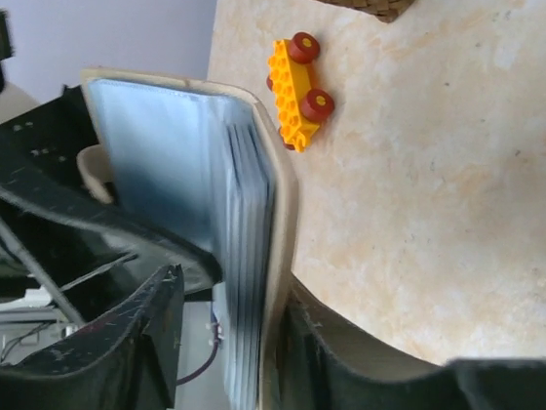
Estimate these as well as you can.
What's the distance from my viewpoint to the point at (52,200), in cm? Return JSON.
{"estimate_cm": 16.4}
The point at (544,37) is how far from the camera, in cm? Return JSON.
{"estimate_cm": 21.4}
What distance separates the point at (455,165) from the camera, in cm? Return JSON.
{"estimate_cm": 25.7}
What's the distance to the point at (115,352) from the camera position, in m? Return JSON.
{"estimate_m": 0.071}
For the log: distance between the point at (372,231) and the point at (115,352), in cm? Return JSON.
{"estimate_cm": 26.8}
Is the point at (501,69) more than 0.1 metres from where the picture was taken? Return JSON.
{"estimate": true}
